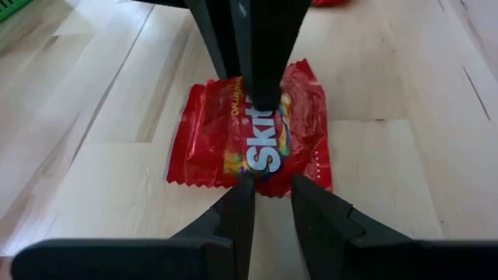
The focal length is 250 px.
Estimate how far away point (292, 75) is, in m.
0.118
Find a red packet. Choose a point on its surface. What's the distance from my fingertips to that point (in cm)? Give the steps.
Where the fingertips would meet: at (274, 186), depth ≈ 11.0 cm
Red packet: at (236, 140), depth ≈ 10.1 cm
Forward = object depth − fingertip depth = 10.1 − 11.0 = -0.9 cm
Right of the fingertips ≈ -1.6 cm
Down from the fingertips ≈ -2.0 cm
Distance = √(forward² + right² + down²) = √((-0.9)² + (-1.6)² + (-2.0)²) = 2.7 cm
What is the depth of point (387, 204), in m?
0.092
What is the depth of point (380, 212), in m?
0.091
